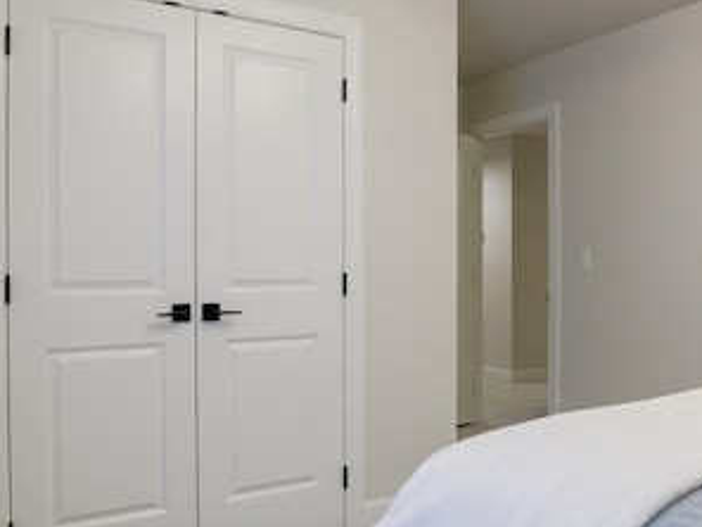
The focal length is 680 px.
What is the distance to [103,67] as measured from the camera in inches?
94.5

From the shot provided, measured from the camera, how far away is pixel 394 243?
2.94 meters

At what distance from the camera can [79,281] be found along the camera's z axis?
2362 mm

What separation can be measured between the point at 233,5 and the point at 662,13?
2287 mm

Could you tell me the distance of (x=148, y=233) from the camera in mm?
2456

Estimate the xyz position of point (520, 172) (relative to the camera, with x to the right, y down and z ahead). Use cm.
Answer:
(166, -89, 657)

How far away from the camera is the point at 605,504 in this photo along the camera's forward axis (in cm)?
89

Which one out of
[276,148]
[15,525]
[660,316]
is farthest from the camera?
[660,316]

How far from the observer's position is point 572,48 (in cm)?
407

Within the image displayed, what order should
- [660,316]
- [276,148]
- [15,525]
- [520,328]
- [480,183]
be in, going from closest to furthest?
[15,525] < [276,148] < [660,316] < [480,183] < [520,328]

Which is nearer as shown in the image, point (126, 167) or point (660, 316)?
point (126, 167)

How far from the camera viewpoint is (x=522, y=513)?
3.12ft

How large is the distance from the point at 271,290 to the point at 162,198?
1.74 ft

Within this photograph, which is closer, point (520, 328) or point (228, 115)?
point (228, 115)

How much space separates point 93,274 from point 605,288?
2744 millimetres

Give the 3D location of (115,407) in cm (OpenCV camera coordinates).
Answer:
(-81, 50, 241)

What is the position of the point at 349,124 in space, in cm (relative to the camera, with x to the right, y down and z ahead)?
(0, -57, 283)

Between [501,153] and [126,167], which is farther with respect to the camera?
[501,153]

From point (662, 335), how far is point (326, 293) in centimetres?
190

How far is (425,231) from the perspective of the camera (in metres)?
3.02

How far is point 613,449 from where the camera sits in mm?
1050

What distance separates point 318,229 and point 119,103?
2.81 feet

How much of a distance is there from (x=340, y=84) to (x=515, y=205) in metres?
4.10
